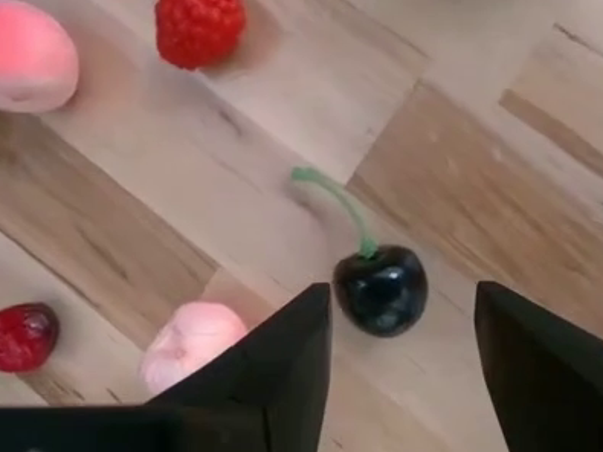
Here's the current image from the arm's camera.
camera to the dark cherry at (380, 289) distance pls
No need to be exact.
13 centimeters
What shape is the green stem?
Thin and curved
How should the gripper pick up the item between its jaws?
Close the jaws gently around its round body rather than pulling on the thin stem.
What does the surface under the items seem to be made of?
It seems to be made of wood or a wood-look material.
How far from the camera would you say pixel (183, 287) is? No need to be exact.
17 centimeters
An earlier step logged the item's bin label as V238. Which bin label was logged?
The logged bin label was V238.
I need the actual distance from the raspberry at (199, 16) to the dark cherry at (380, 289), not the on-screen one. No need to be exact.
9 centimeters
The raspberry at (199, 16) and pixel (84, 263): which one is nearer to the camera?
The raspberry at (199, 16)
